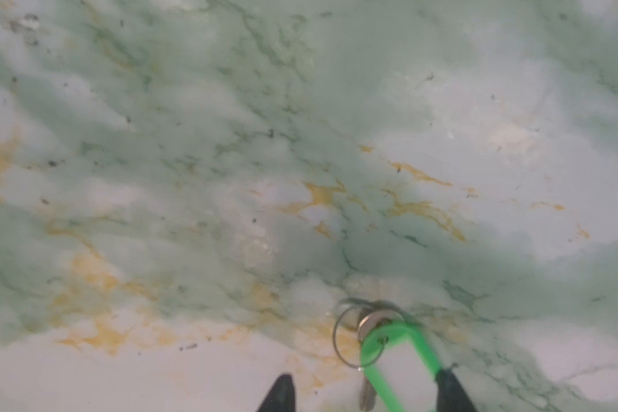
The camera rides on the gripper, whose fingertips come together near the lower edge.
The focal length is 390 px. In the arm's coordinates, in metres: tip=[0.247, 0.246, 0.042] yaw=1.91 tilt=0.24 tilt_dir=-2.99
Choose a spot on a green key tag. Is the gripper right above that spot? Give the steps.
Green key tag: at (403, 362)
Where the gripper would land: (351, 315)
Error right in the picture ≈ 0.018 m
Error up in the picture ≈ -0.018 m
Picture right, in the arm's axes = (cos(yaw), sin(yaw)) = (cos(1.91), sin(1.91)) = (-0.333, 0.943)
Picture up, in the arm's axes = (-sin(yaw), cos(yaw)) = (-0.943, -0.333)
Move = error right × picture right + error up × picture up = 0.018 × (-0.333, 0.943) + (-0.018) × (-0.943, -0.333) = (0.011, 0.023) m
New position = tip + move = (0.247, 0.246) + (0.011, 0.023) = (0.258, 0.269) m
Distance to move = √(0.011² + 0.023²) = 0.025 m
Lined up (within 0.02 m)? 0.025 ≥ 0.02, so no
